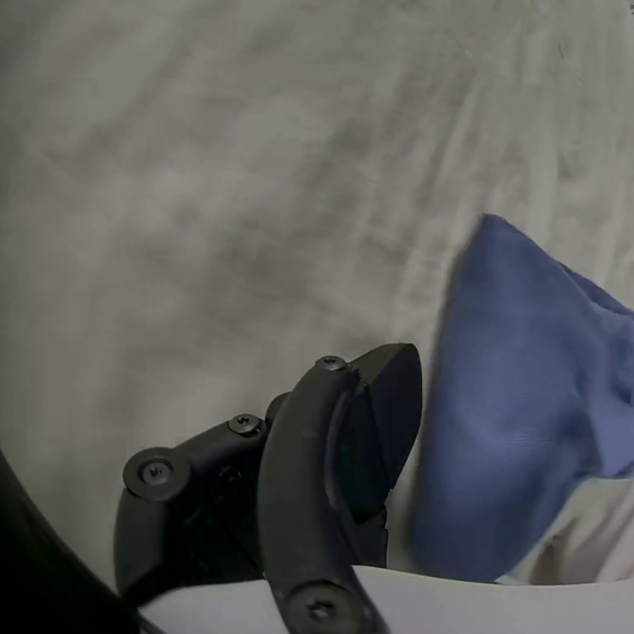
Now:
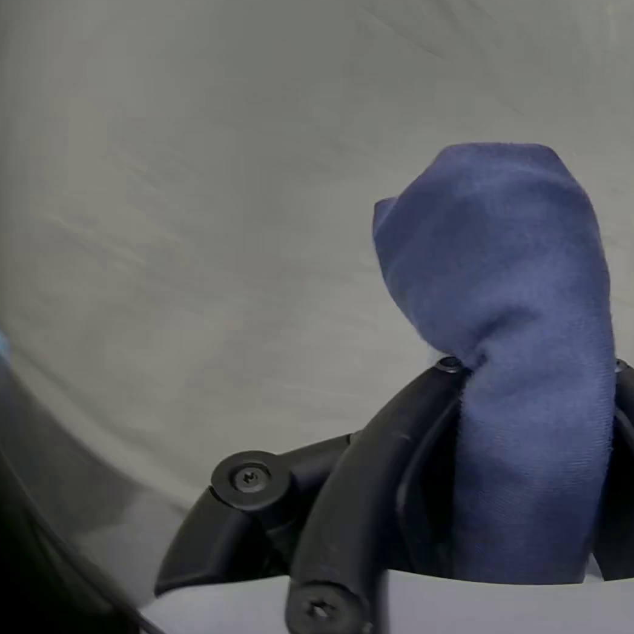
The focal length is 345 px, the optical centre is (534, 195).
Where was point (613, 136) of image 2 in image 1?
out of view
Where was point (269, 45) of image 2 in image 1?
out of view
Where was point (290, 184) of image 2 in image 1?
out of view
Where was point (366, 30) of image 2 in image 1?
out of view
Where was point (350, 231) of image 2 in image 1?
out of view
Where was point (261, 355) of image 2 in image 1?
out of view
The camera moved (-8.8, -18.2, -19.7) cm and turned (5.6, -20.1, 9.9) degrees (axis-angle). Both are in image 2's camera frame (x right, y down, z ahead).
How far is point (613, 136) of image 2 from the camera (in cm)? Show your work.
Match in image 1: out of view, so can't triangulate
Depth by eye ≈ 48.2 cm
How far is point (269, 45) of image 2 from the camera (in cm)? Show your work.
Match in image 1: out of view, so can't triangulate
Depth by eye ≈ 21.0 cm
